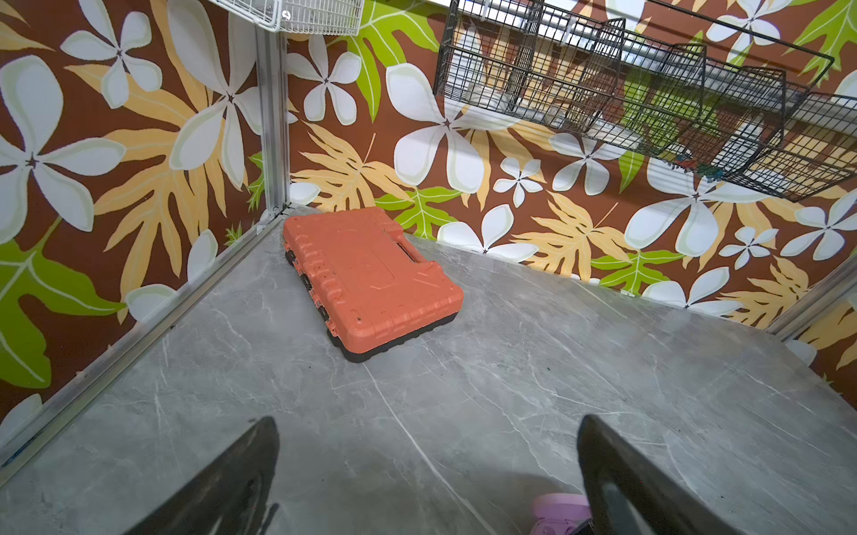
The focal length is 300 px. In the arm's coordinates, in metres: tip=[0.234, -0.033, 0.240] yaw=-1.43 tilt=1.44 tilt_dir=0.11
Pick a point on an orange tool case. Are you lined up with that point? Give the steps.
Orange tool case: at (382, 294)
Spot straight below the gripper: below the image
Offset right in the image ≈ -0.013 m
Offset up in the image ≈ 0.267 m
Image right, in the arm's axes = (cos(yaw), sin(yaw)) = (cos(-1.43), sin(-1.43)) = (0.140, -0.990)
Image up, in the arm's axes = (-sin(yaw), cos(yaw)) = (0.990, 0.140)
Move = offset right × image right + offset up × image up = -0.013 × (0.140, -0.990) + 0.267 × (0.990, 0.140) = (0.263, 0.050) m
Goal = tip + move = (0.234, -0.033) + (0.263, 0.050) = (0.497, 0.017) m
Length of the move = √(0.263² + 0.050²) = 0.268 m
Lined up (within 0.02 m)? 0.268 ≥ 0.02, so no
